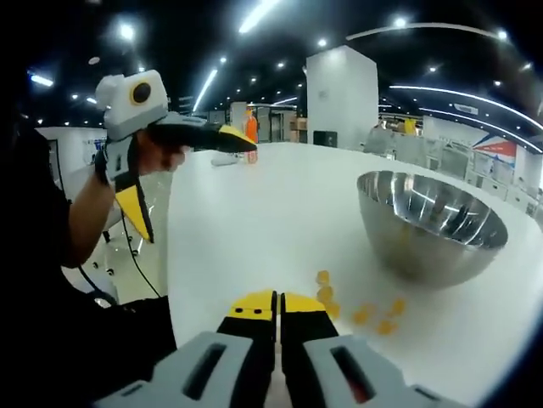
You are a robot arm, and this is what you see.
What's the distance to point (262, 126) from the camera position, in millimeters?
5981
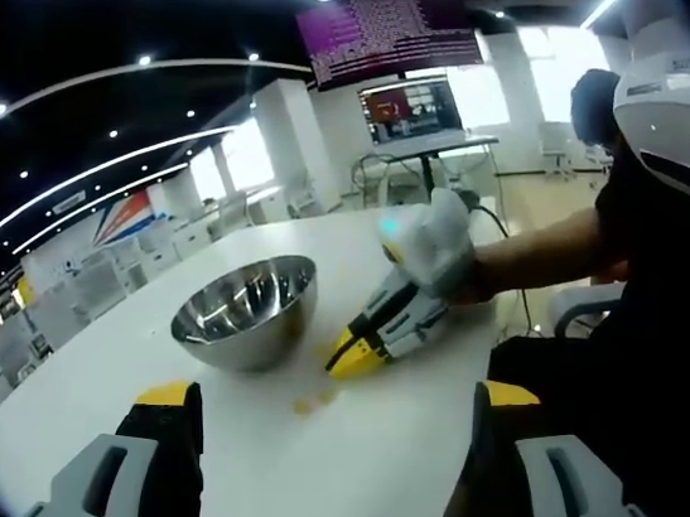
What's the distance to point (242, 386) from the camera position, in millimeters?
278
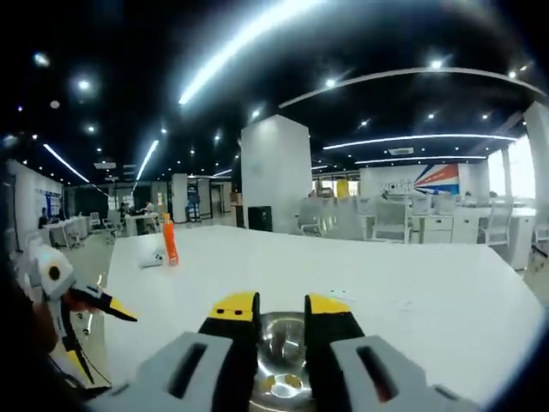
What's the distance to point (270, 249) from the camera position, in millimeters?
958
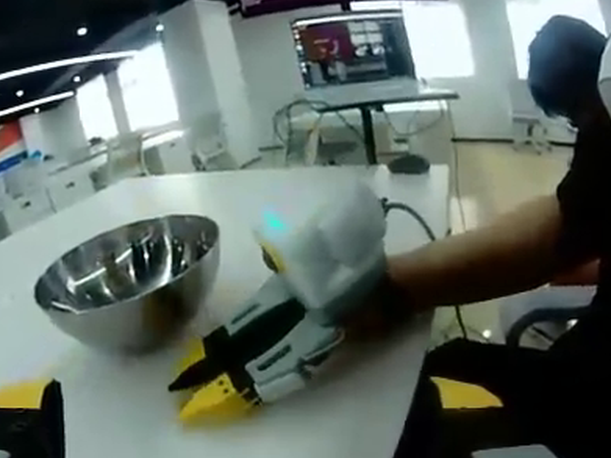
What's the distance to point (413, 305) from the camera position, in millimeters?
273
